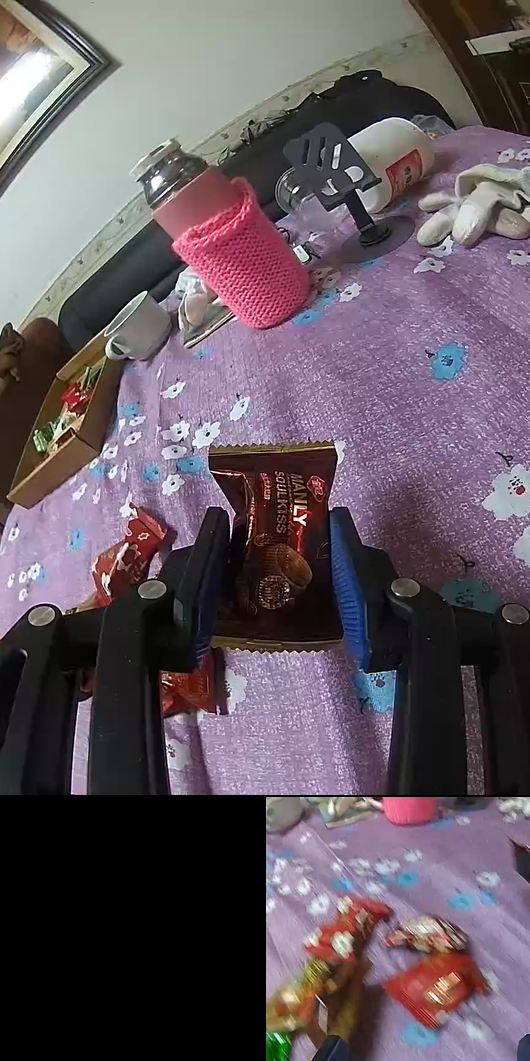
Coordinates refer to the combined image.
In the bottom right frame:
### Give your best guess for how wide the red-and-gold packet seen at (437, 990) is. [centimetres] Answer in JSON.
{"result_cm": 6.5}

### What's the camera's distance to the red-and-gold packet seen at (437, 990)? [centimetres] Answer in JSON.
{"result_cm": 21.0}

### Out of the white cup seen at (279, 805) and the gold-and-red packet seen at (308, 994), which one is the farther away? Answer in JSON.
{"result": "white cup"}

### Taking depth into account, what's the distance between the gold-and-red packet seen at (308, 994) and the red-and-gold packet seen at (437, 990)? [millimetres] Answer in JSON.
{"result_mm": 90}

